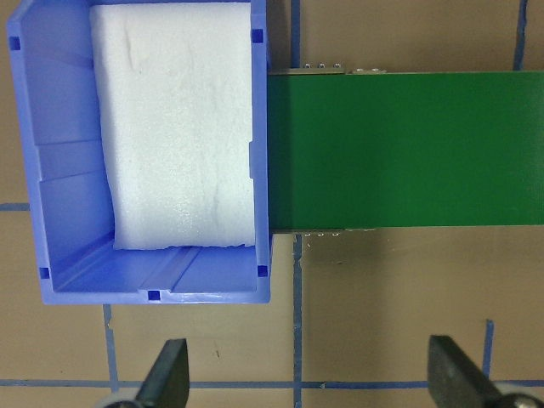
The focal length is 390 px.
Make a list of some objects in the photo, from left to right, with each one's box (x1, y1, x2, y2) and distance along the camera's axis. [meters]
blue plastic bin: [8, 0, 271, 304], 0.345 m
white foam sheet: [90, 3, 255, 249], 0.409 m
green conveyor belt: [269, 72, 544, 230], 0.383 m

